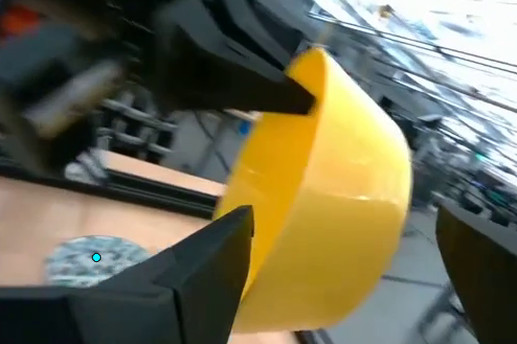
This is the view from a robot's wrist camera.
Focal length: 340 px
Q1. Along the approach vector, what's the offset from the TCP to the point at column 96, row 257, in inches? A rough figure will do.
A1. 10 inches

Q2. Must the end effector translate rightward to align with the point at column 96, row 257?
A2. No

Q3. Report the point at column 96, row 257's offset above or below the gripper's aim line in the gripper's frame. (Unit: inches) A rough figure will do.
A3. 8 inches down

